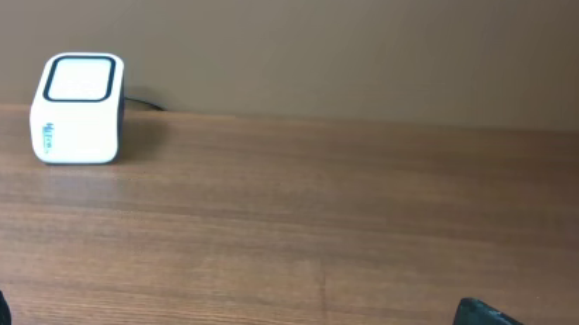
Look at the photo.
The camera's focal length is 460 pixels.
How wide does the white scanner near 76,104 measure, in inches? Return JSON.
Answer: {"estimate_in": 3.7}
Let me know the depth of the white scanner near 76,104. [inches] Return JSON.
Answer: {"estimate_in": 18.9}
